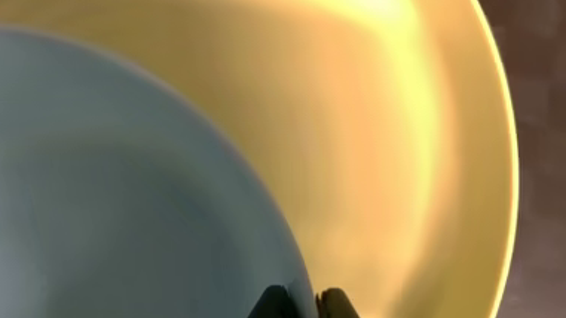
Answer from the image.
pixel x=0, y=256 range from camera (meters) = 0.123
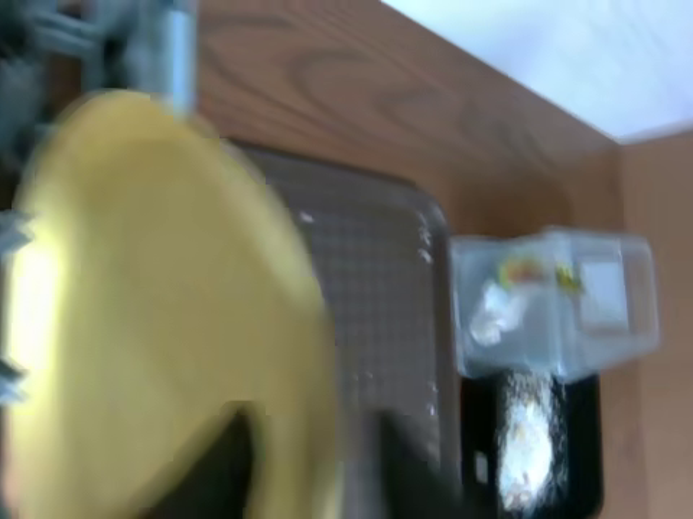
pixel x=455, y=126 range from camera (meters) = 0.526
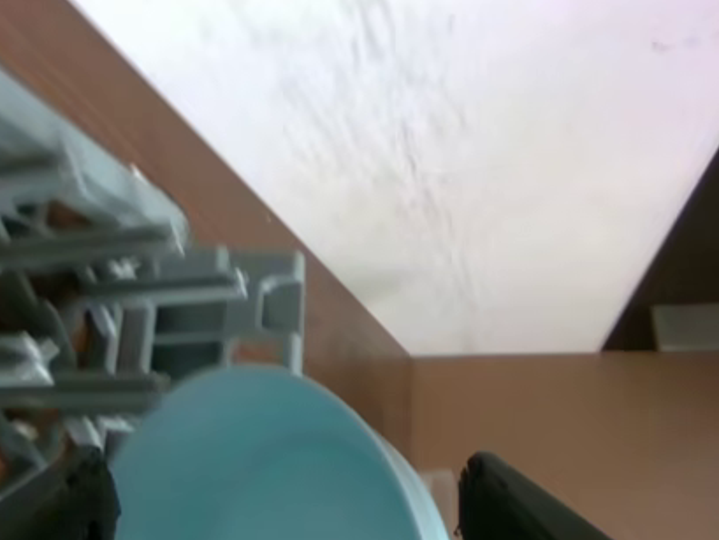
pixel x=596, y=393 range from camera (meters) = 1.131
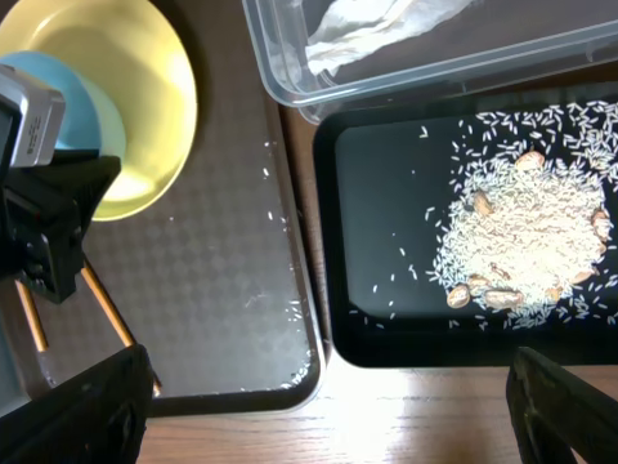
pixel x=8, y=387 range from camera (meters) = 0.406
